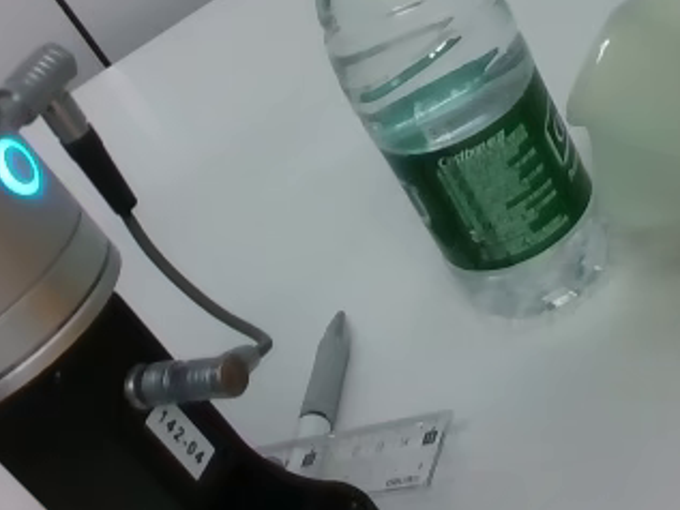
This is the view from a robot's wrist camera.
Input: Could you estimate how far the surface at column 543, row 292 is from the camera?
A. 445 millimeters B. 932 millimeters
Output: A.
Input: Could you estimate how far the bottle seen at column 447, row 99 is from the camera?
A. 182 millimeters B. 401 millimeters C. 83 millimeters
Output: B.
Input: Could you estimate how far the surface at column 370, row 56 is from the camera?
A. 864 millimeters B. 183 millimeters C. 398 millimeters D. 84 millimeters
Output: C.
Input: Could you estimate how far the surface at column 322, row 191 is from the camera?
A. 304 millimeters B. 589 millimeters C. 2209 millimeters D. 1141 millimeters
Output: B.
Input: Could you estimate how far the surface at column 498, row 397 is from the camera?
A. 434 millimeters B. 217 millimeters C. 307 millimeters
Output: A.
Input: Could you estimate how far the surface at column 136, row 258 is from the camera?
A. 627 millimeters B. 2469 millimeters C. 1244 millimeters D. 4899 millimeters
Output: A.
